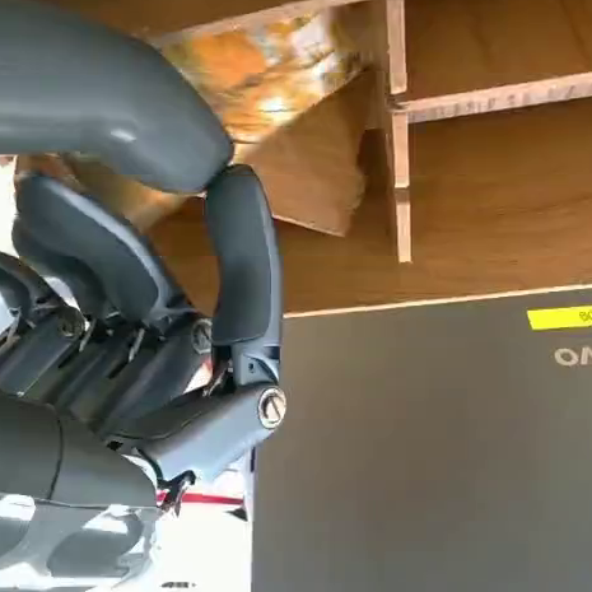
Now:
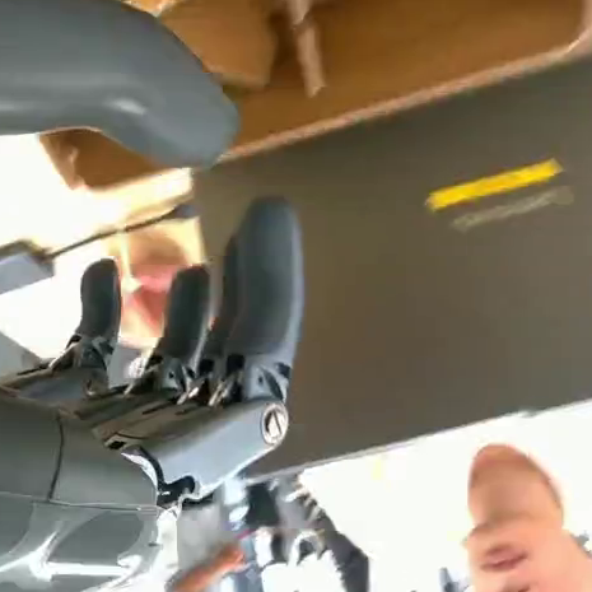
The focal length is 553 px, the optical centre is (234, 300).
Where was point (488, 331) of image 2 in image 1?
[563, 517]
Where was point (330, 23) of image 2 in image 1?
[438, 160]
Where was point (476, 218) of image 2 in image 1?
[578, 356]
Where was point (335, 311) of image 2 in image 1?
[389, 442]
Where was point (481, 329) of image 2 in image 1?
[556, 511]
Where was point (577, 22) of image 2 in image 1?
out of view
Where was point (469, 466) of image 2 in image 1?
hidden
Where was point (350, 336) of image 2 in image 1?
[400, 480]
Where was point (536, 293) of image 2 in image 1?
out of view
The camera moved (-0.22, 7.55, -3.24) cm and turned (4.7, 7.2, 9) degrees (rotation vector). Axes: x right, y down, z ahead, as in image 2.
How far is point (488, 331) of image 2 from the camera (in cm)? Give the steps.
In image 1: (563, 517)
Lens distortion: small
With the camera's turn undone = (563, 517) rotated by (-4.7, -7.2, -9) degrees = (515, 506)
Shift in y = 506 − 331 = 175 px
Pixels from centre = 506 − 300 = 206 px
Depth = (focal length × move down − pixels from centre × move ahead) ÷ shift = (553 × 7.55 − 206 × (-3.24)) ÷ 175 = (4175.15 − (-667.44)) ÷ 175 = 4842.59 ÷ 175 = 27.7 cm
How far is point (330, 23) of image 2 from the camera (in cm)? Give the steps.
In image 1: (438, 160)
Lens distortion: small
With the camera's turn undone = (438, 160) rotated by (-4.7, -7.2, -9) degrees = (340, 188)
Shift in y = 188 − 23 = 165 px
Pixels from centre = 188 − 300 = -112 px
Depth = (focal length × move down − pixels from centre × move ahead) ÷ shift = (553 × 7.55 − (-112) × (-3.24)) ÷ 165 = (4175.15 − 362.88) ÷ 165 = 3812.27 ÷ 165 = 23.1 cm
